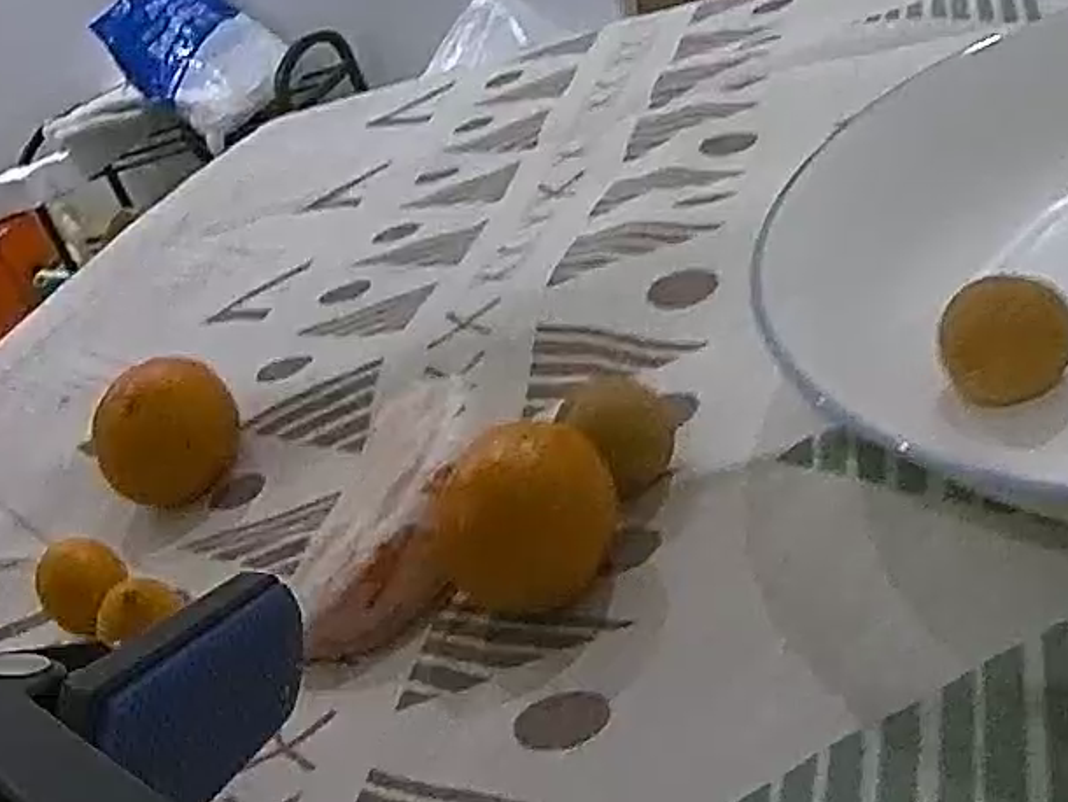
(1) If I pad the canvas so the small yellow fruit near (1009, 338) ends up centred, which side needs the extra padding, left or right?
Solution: right
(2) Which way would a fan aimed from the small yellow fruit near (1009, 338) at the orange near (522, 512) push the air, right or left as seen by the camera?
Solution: left
